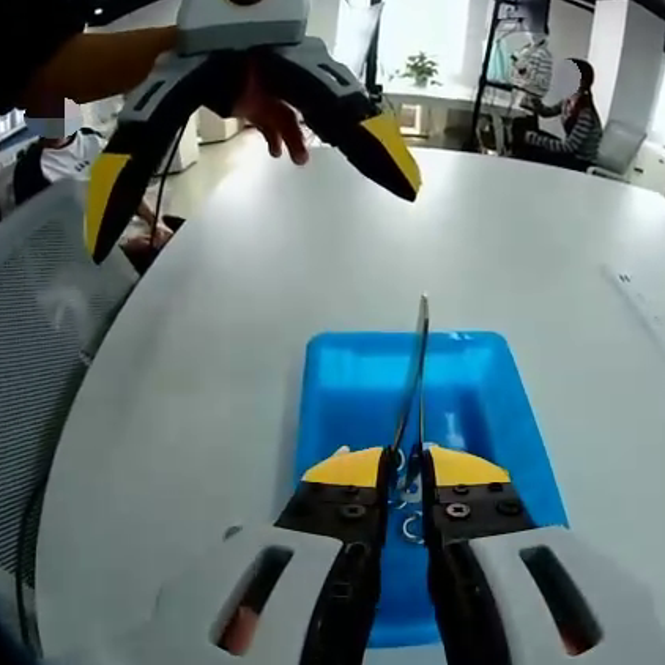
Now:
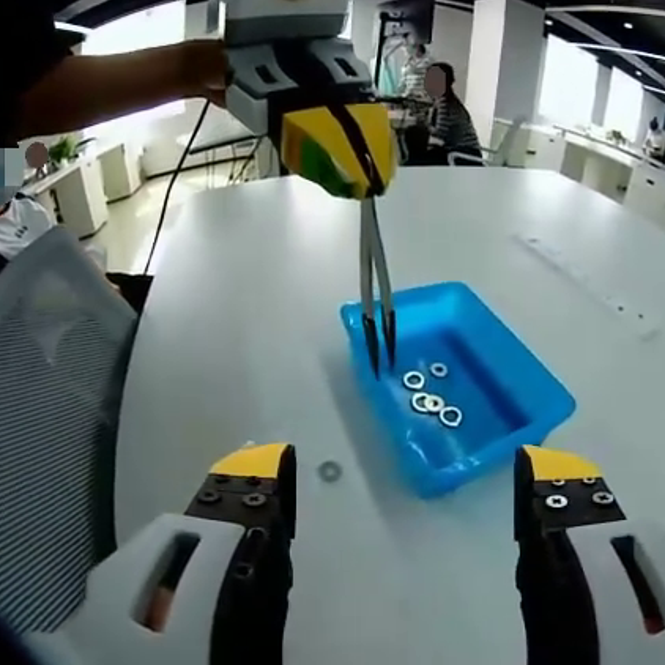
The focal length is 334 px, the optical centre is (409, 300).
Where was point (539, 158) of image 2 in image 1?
[646, 177]
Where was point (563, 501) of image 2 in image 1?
on the gripper
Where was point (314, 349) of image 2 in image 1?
[291, 373]
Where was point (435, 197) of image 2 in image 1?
[521, 198]
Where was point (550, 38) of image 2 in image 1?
out of view
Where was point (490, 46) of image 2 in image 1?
[609, 50]
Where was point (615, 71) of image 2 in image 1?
out of view
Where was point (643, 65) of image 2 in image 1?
out of view
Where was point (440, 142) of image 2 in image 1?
[546, 139]
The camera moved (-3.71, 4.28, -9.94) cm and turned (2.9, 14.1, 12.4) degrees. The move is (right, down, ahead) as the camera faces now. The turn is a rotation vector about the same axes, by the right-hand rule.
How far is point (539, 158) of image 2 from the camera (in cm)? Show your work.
In image 1: (646, 177)
Lens distortion: too large to triangulate
Estimated depth ≈ 304.5 cm
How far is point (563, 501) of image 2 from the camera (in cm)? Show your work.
In image 1: it moves with the camera, so can't triangulate
Estimated depth ≈ 6.7 cm
